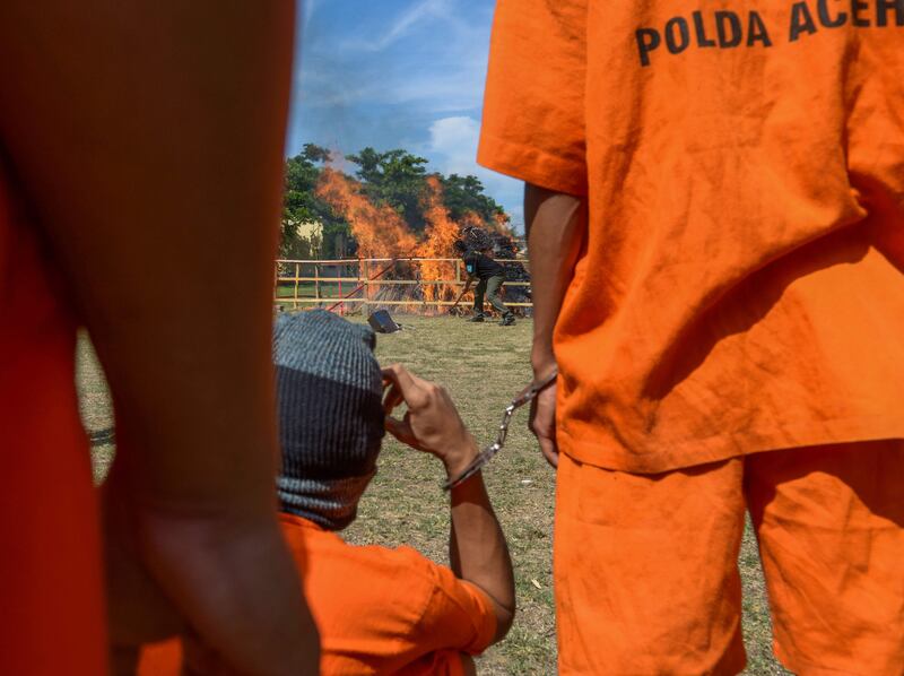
est. distance the knit cap at (326, 414) to the spot at (828, 369): 0.6 m
distance camera to the knit cap at (326, 414): 1.6 m
lens-to-metal handcuff chain at (502, 430) distance: 1.7 m
the spot at (710, 31) observed depth: 1.6 m
the metal handcuff chain at (502, 430) ↔ the spot at (541, 13) distance: 0.5 m
